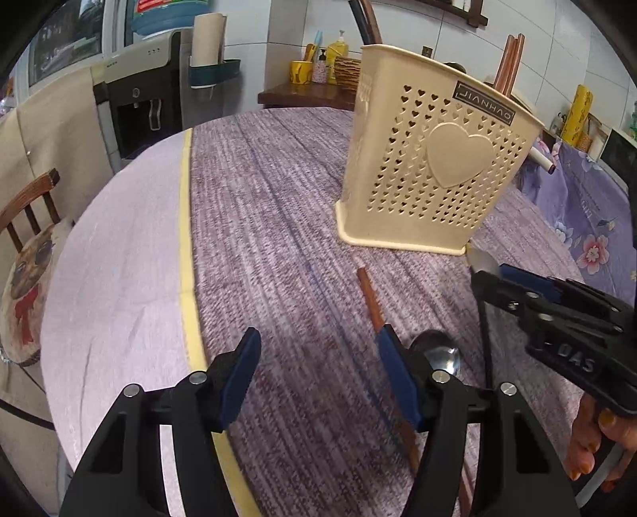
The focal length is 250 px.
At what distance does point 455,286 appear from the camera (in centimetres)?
18.8

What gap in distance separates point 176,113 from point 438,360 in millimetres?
773

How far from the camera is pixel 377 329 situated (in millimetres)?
153

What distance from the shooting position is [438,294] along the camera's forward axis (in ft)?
0.59

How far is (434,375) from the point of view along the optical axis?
6.7cm

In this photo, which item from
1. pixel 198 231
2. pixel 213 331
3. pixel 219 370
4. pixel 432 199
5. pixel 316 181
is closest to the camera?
pixel 219 370

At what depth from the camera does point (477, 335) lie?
6.21 inches

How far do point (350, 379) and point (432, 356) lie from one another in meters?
0.05

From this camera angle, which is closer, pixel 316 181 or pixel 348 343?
pixel 348 343

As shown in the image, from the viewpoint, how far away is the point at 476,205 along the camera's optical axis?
171mm

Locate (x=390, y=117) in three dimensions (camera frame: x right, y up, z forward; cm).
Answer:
(4.1, 8.7, 11.8)

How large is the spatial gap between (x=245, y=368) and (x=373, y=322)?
0.10 meters

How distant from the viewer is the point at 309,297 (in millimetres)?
165

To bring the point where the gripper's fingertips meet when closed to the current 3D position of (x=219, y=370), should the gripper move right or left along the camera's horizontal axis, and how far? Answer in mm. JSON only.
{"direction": "left", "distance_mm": 36}

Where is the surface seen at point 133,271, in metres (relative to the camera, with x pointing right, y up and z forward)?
(-0.149, -0.004, 0.154)

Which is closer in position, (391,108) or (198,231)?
(391,108)

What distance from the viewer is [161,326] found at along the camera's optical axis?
133mm

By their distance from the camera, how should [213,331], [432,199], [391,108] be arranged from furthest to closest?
[432,199], [213,331], [391,108]

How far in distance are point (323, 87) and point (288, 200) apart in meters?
0.80

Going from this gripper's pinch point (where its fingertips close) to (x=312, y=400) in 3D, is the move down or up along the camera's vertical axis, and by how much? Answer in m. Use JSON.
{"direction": "down", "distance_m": 0.039}

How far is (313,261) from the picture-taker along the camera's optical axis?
18.6 cm

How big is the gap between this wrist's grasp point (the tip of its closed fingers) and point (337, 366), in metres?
0.03

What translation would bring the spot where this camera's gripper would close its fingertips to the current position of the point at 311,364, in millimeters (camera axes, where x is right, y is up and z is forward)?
(-5, -22, 4)

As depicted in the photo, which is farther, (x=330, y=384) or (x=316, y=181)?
(x=316, y=181)

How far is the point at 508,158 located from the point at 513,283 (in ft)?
0.31

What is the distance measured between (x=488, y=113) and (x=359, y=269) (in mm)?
149

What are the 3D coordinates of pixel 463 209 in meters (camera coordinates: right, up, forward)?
(0.119, 0.047, 0.173)
